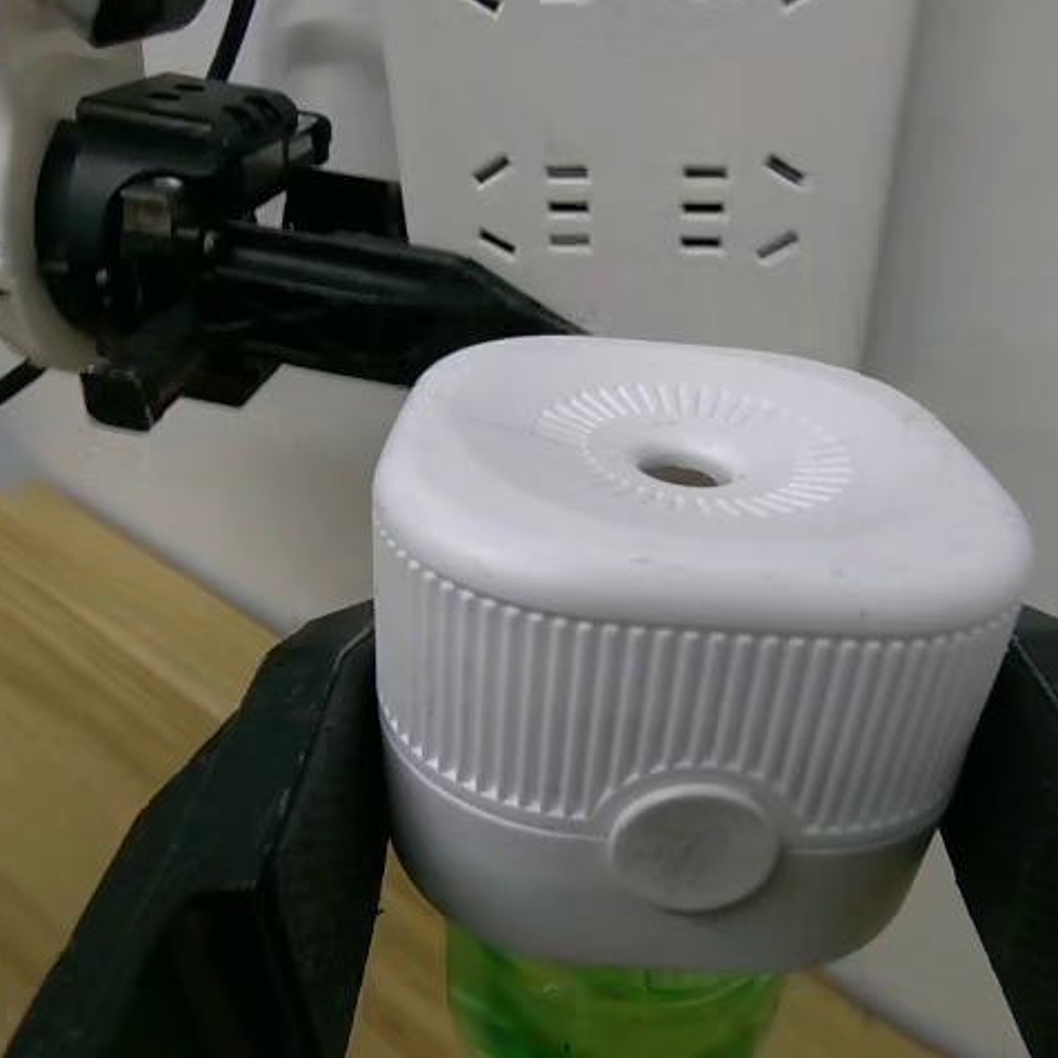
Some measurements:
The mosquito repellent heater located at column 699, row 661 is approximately 2 inches in width.
